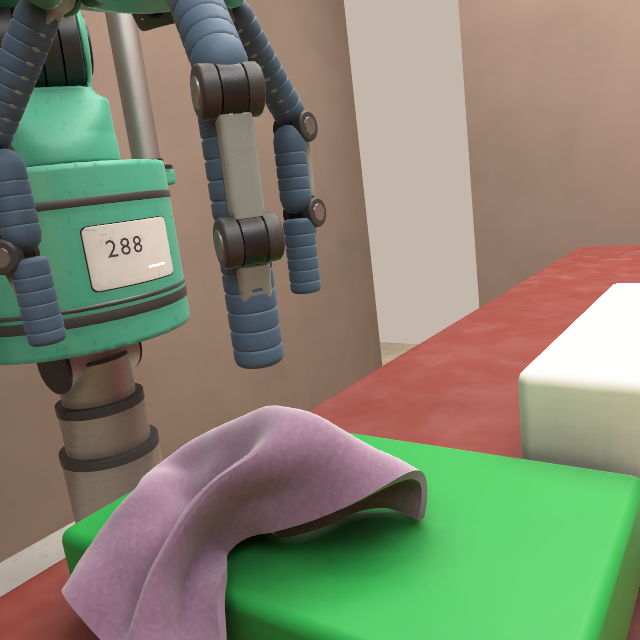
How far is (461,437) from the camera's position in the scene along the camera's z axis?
1.574ft

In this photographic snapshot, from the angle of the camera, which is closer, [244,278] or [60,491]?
[244,278]

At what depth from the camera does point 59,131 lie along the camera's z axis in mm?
856

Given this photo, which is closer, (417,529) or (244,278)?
(244,278)

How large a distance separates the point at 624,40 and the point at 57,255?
183.0cm

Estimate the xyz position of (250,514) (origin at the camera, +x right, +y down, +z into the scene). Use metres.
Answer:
(-0.030, 0.083, 0.261)

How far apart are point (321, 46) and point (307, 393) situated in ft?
4.797

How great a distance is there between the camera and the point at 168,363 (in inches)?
77.59

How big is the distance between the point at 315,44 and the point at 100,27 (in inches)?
41.60

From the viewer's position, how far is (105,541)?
0.270m

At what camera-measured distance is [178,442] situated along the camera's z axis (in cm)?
201.4

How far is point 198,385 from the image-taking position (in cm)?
207.7

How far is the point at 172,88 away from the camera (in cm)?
195.2

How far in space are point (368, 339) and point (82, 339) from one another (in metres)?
2.178

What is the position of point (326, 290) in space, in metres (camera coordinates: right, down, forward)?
(0.028, -0.128, 2.659)

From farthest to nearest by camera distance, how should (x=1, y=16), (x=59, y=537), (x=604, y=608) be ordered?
(x=59, y=537) > (x=1, y=16) > (x=604, y=608)

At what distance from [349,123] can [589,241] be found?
121.4 cm

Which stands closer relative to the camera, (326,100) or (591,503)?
(591,503)

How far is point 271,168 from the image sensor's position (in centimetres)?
234.6

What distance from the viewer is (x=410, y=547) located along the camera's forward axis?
0.859ft

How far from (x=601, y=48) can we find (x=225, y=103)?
83.51 inches

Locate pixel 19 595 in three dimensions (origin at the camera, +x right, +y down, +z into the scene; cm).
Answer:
(-17.1, 15.6, 34.8)

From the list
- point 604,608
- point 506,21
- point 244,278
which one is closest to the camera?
point 244,278
